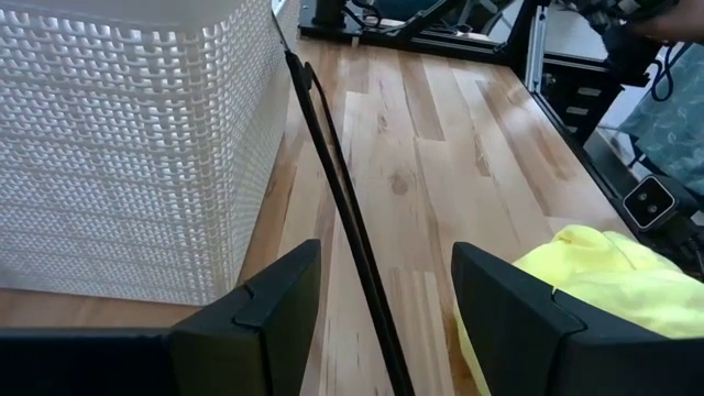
How far left or right of the fingertips is the yellow garment located at (600, 279)?
Right: 151 mm
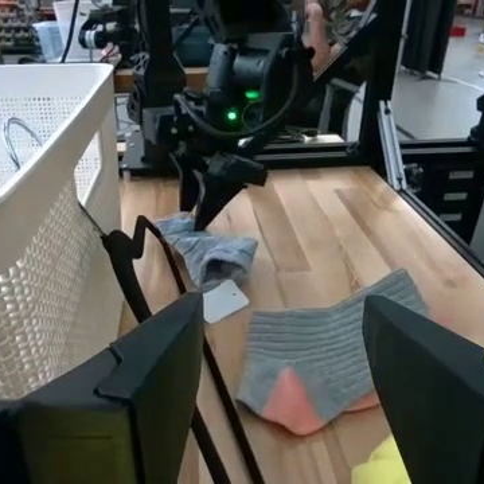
How far left or right of the fingertips is the white tag located at (222, 301)?
Left: 34 mm
